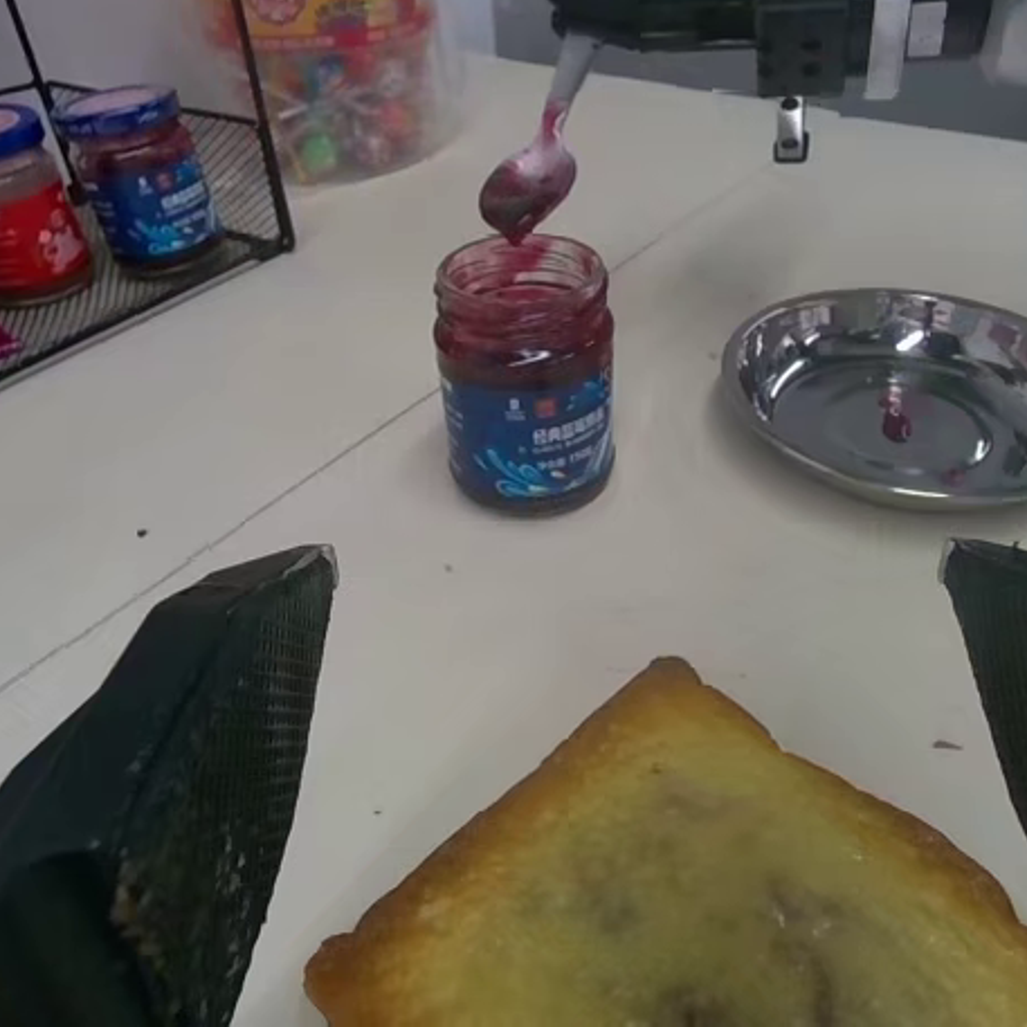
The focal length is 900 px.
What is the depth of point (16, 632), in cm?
27.3
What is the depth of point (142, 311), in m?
0.432
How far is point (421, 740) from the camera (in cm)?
23.7
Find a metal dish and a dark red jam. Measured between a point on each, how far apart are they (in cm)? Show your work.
Metal dish: at (915, 398), depth ≈ 34.8 cm
Dark red jam: at (526, 320), depth ≈ 26.0 cm
Difference across the image ≈ 14.9 cm
Depth difference = 34.8 − 26.0 = 8.8 cm
Distance = √(difference across the image² + depth difference²) = √(14.9² + 8.8²) = 17.3 cm
